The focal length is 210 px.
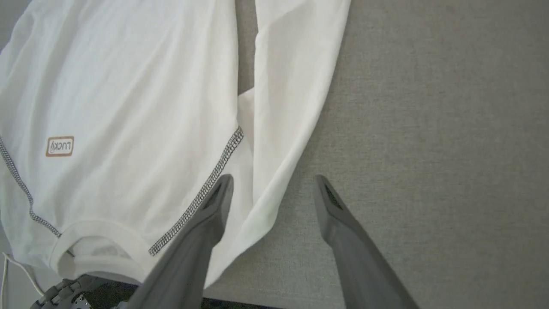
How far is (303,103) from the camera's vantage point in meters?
0.180

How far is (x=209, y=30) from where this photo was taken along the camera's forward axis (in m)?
0.203

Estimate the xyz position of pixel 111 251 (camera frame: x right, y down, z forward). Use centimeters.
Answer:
(-15.6, 9.5, 19.9)

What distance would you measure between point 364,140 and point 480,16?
0.540 ft

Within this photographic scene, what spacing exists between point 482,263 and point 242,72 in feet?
0.799

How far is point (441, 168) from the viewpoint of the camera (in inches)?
6.08

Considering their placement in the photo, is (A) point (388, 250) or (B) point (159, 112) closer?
(A) point (388, 250)

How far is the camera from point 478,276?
0.143m

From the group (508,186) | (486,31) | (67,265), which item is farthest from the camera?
(67,265)

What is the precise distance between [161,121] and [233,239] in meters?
0.127

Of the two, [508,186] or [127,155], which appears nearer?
[508,186]

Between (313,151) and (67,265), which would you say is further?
(67,265)

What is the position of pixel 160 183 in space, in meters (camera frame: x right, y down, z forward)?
(-0.101, 0.027, 0.189)

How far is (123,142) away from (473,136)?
30.1 cm

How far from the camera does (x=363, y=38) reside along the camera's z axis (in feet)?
0.615

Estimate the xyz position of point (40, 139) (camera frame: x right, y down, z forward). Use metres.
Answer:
(-0.262, -0.016, 0.226)

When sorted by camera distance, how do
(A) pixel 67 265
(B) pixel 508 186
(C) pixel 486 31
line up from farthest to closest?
(A) pixel 67 265, (C) pixel 486 31, (B) pixel 508 186

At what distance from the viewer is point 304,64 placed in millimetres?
187

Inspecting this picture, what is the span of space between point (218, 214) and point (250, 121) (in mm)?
112

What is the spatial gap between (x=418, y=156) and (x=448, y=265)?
0.266 feet

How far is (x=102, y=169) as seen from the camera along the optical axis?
0.202m

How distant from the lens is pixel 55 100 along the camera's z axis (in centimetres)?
23.1

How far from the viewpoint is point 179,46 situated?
0.210m
